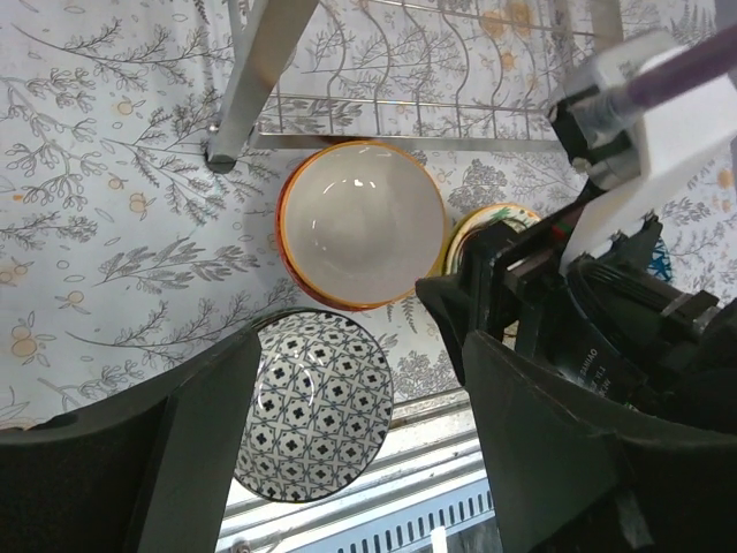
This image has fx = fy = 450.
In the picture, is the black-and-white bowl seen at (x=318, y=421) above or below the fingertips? Below.
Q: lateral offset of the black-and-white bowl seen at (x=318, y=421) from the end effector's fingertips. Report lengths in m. Left 0.033 meters.
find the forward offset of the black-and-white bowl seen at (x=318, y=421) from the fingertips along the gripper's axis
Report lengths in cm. 4.6 centimeters.
